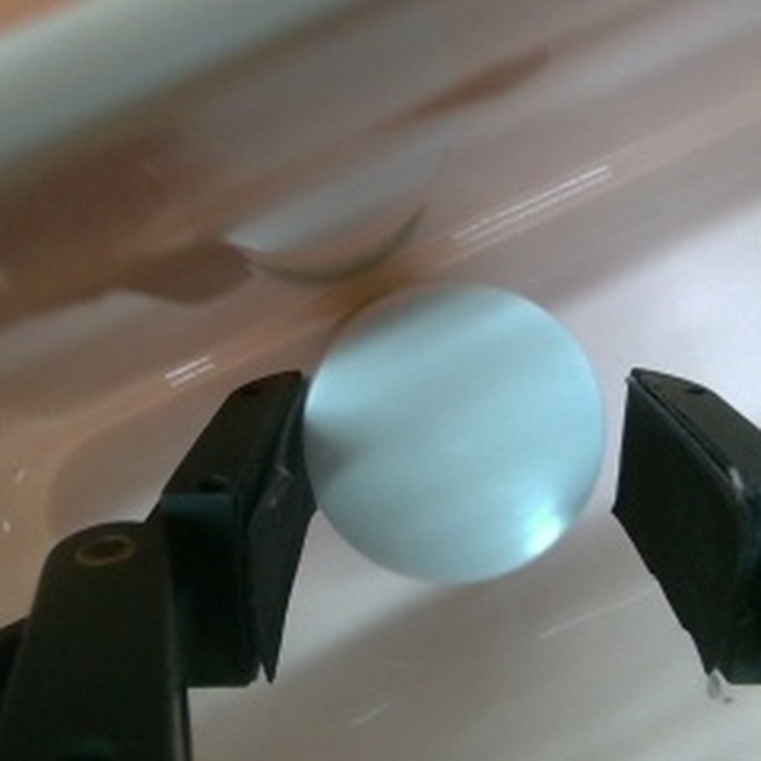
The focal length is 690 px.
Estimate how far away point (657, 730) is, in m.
0.156
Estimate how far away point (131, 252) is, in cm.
13.2
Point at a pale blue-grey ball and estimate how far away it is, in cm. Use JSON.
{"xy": [455, 432], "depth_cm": 8.9}
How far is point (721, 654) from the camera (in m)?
0.076
